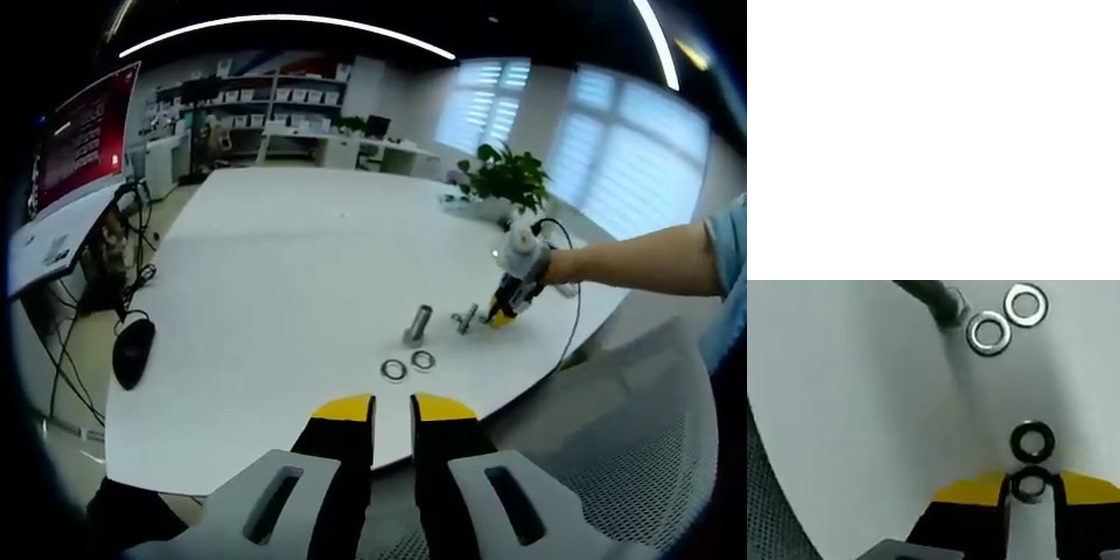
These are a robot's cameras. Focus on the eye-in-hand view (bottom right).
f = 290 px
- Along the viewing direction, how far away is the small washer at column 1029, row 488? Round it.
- 13 centimetres
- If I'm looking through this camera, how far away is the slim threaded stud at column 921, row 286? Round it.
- 7 centimetres
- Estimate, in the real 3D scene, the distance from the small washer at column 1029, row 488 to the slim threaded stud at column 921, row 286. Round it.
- 10 centimetres
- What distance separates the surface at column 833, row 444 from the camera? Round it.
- 15 centimetres
